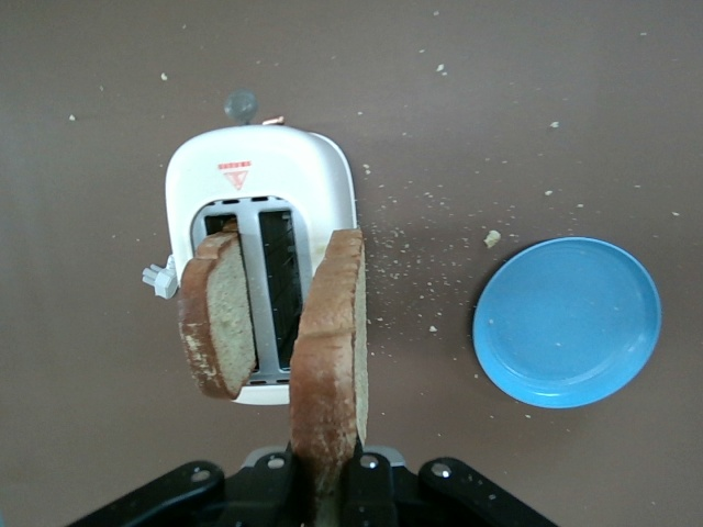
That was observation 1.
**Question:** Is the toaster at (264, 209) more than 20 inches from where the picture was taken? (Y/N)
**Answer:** N

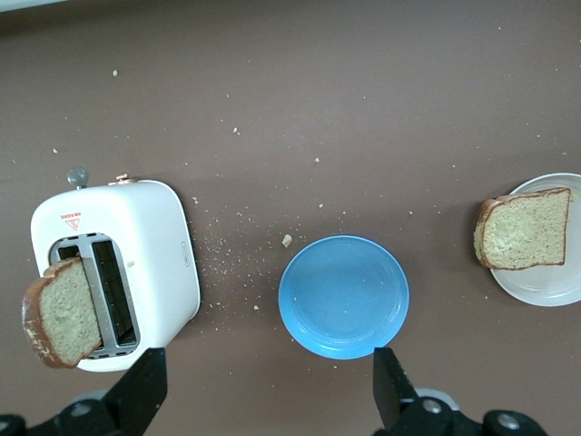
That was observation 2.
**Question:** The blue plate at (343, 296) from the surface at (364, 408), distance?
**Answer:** 7.9 inches

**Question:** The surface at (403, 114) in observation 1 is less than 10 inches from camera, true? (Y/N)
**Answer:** N

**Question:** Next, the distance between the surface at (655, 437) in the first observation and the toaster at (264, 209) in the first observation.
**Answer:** 21.0 inches

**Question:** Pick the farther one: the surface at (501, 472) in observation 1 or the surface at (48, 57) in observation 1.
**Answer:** the surface at (501, 472) in observation 1

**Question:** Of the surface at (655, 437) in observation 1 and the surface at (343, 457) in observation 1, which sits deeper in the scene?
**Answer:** the surface at (655, 437) in observation 1

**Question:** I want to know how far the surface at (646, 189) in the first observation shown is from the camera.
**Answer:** 17.5 inches

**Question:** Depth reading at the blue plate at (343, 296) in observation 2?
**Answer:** 21.8 inches

